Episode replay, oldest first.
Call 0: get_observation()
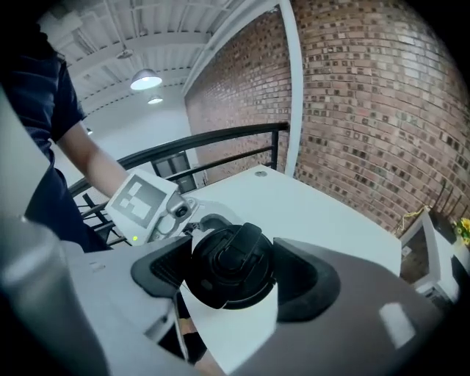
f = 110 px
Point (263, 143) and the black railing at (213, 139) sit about thirty-five inches from each other.
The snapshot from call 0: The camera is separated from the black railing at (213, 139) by twenty-eight inches.
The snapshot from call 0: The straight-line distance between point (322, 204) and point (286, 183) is seven inches.
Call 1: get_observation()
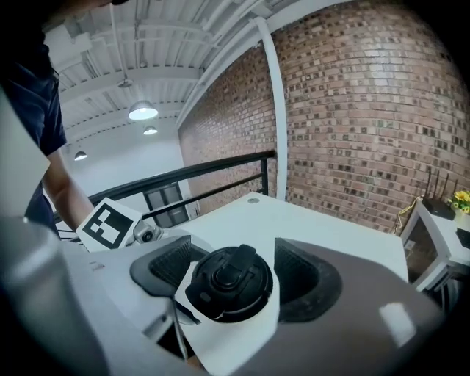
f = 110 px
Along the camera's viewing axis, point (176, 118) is one hundred fifty-six inches out.
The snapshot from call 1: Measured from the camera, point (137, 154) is one hundred thirty-two inches away.
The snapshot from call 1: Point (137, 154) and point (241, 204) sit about one hundred eighty-nine inches from each other.
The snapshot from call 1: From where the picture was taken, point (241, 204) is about twenty-four inches away.
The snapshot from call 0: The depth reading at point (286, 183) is nineteen inches.
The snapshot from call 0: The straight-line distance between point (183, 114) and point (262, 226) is one hundred ninety-eight inches.
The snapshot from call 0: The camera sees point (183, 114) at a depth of one hundred fifty inches.
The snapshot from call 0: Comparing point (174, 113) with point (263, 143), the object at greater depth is point (174, 113).
